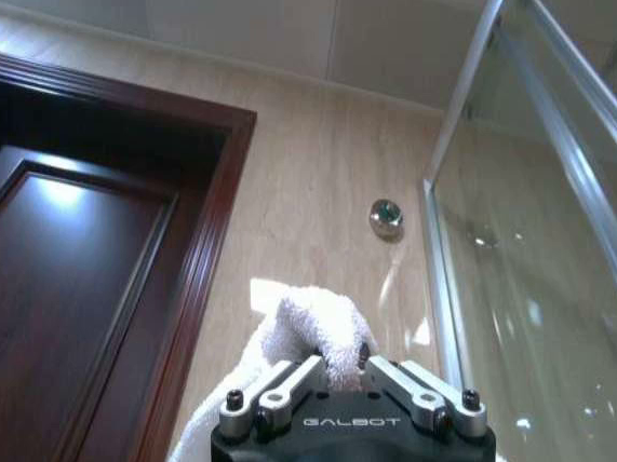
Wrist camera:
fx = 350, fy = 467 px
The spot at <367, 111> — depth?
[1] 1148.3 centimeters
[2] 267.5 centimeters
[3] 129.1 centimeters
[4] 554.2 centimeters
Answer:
[3]
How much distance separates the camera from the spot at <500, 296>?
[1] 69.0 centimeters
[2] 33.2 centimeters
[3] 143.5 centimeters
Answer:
[1]
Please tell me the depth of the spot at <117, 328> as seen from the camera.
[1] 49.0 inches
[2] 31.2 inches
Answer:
[2]
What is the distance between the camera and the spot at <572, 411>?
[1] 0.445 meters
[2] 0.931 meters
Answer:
[1]
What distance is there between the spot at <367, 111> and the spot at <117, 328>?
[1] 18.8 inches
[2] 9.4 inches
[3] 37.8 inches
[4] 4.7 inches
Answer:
[3]
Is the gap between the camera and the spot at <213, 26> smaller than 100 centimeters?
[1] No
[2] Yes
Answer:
[1]
